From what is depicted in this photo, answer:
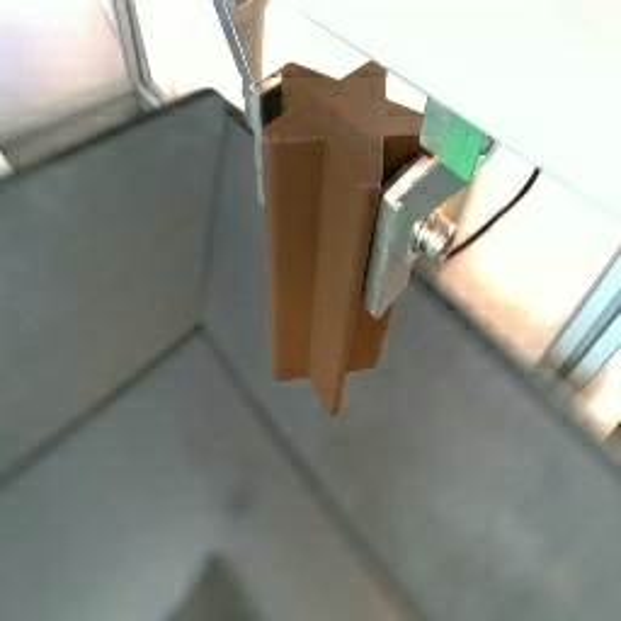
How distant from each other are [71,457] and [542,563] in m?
0.49

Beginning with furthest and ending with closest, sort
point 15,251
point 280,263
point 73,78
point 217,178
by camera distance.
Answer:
1. point 73,78
2. point 217,178
3. point 15,251
4. point 280,263

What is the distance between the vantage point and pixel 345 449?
0.42 metres

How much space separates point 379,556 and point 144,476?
0.880 ft

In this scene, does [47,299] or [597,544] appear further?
[47,299]

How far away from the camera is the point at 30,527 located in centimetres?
39.6

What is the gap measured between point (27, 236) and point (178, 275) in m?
0.17

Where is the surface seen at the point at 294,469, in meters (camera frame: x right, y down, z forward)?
(-0.010, 0.138, 0.448)

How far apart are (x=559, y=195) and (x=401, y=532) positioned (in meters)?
0.30

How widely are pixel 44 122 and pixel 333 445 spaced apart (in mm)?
773

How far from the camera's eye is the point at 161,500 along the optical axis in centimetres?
41.9

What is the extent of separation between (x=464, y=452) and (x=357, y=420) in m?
0.11

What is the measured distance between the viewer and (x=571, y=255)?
1.245 ft

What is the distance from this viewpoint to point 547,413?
0.34 metres

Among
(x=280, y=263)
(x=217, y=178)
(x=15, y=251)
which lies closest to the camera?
(x=280, y=263)

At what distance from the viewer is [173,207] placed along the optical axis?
0.51m

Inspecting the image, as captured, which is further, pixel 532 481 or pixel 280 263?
pixel 532 481

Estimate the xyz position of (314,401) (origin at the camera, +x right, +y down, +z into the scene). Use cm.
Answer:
(1.3, 7.6, 44.0)

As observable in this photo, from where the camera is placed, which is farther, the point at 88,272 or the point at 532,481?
the point at 88,272

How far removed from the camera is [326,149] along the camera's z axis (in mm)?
123

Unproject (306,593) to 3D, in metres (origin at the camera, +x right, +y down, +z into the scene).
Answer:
(0.004, 0.214, 0.385)

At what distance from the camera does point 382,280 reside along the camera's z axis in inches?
5.12

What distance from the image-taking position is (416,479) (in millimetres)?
382
